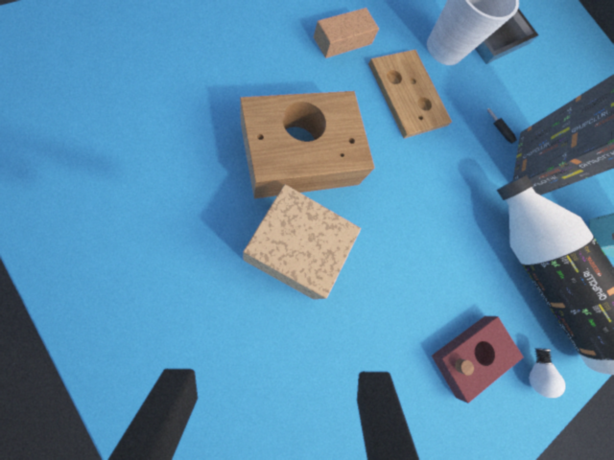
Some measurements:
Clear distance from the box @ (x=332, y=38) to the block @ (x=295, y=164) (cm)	7.5
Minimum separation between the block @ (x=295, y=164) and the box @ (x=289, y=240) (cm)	0.7
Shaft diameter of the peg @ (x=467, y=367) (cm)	1.3
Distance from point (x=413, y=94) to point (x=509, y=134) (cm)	13.0
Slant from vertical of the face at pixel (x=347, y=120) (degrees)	90
